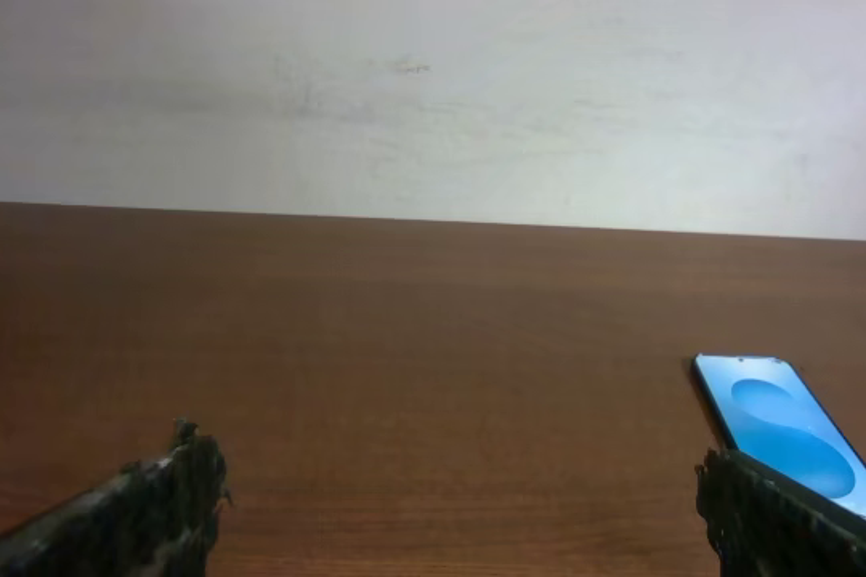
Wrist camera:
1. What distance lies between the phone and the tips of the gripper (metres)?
0.328 m
